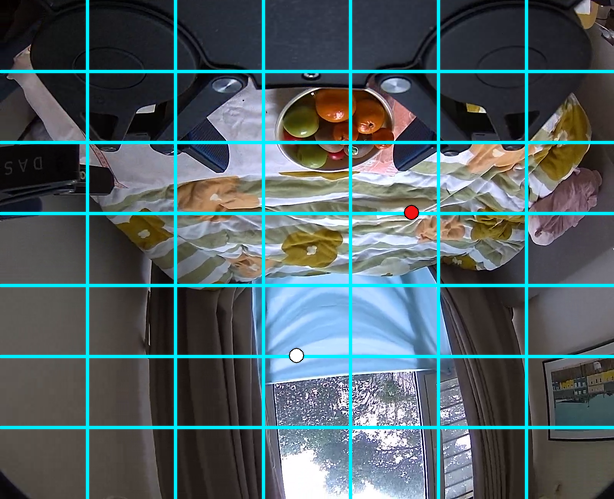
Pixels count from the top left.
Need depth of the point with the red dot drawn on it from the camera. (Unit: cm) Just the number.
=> 103.6
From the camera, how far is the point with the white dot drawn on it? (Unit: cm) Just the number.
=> 152.8
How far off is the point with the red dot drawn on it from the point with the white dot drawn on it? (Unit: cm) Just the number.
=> 102.9
